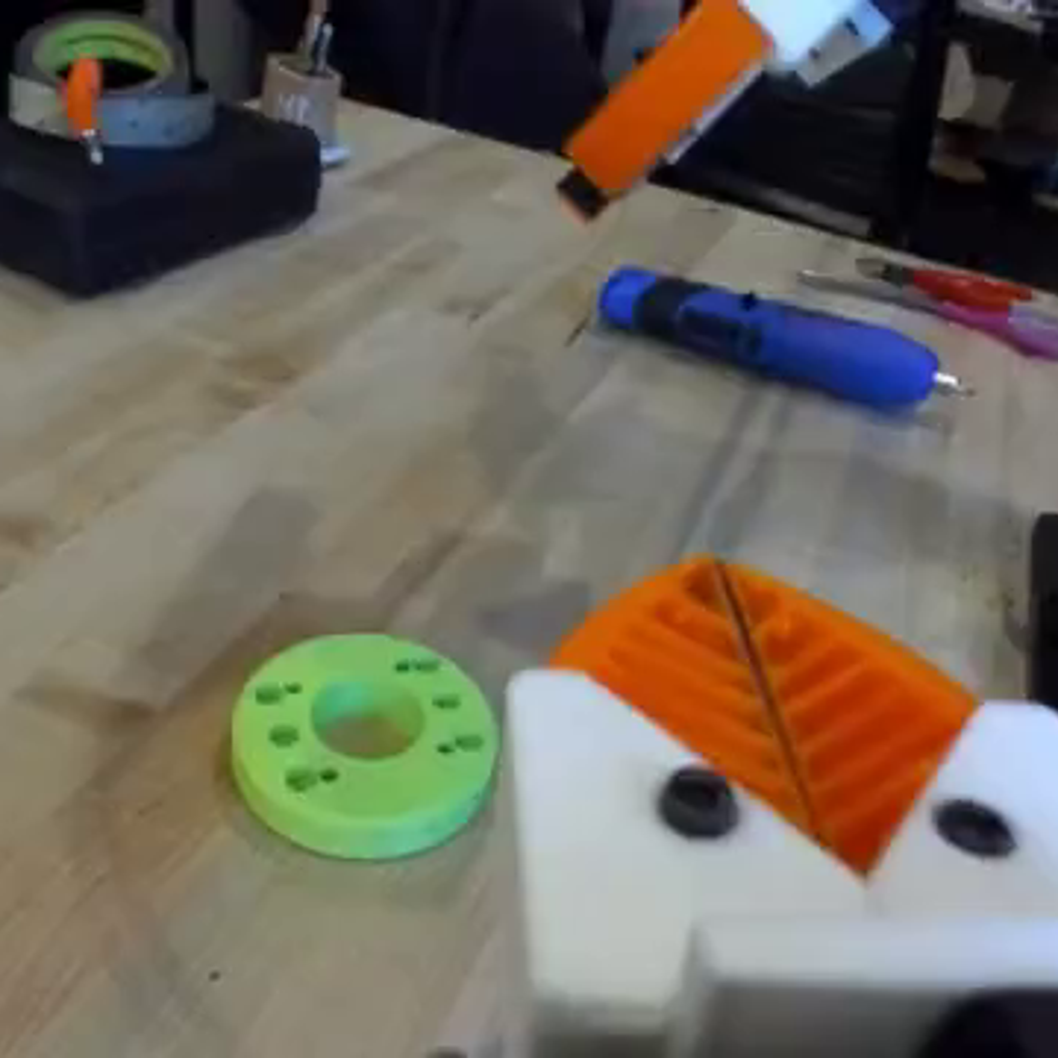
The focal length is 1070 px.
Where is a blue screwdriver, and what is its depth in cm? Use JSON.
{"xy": [777, 333], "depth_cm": 64.1}
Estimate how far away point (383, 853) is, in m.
0.33
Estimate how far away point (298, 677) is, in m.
0.37
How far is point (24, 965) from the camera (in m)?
0.29
